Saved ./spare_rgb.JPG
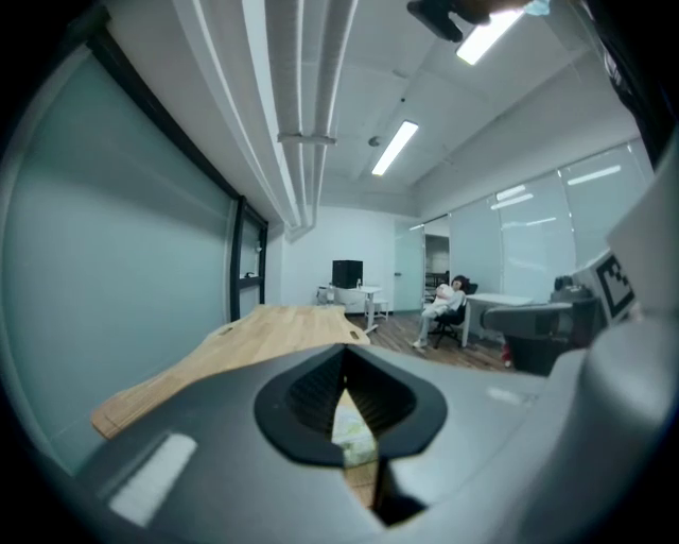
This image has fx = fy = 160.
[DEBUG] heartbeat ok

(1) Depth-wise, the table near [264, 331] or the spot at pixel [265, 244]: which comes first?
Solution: The table near [264, 331] is closest.
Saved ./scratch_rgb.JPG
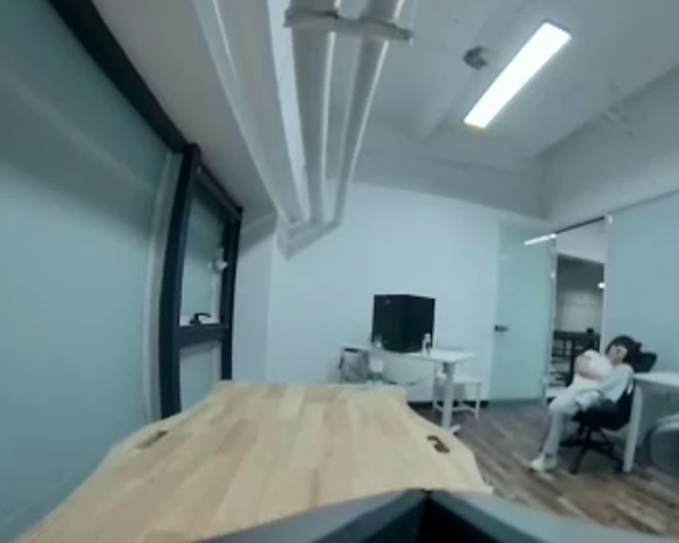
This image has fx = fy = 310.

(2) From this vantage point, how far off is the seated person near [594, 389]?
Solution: It's about 1.66 m away.
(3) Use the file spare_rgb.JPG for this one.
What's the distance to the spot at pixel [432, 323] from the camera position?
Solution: 2.67 m from the camera.
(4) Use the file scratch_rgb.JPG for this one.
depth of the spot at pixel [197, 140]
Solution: Depth: 1.49 m.
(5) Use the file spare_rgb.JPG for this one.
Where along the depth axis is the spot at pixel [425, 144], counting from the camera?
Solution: Roughly 2.50 m.
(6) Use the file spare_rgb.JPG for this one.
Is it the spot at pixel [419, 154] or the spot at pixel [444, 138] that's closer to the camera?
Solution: The spot at pixel [444, 138] is in front.
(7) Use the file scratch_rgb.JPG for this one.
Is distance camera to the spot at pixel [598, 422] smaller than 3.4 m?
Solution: Yep.
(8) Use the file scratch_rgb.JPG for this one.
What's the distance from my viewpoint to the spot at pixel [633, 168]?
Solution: Maybe 2.43 m.
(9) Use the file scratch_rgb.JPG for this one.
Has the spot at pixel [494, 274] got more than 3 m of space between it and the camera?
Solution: Yep.
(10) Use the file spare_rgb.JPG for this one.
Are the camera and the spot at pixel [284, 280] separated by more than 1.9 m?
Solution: Yep.
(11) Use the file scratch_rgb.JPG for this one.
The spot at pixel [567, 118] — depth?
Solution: About 3.04 m.
